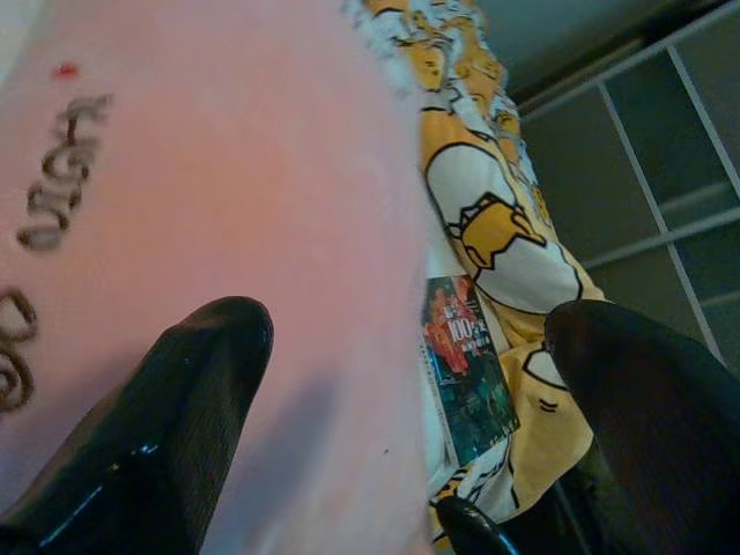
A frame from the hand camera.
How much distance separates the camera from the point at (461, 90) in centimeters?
68.4 centimetres

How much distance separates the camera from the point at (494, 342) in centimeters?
60.7 centimetres

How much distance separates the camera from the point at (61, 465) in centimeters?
5.8 centimetres

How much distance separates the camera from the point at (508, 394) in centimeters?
58.8 centimetres

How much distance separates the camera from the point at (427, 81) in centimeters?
64.0 centimetres

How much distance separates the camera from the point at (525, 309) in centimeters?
63.5 centimetres

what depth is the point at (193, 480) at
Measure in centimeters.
6.9 centimetres

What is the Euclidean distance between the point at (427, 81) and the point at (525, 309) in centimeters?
33.7 centimetres

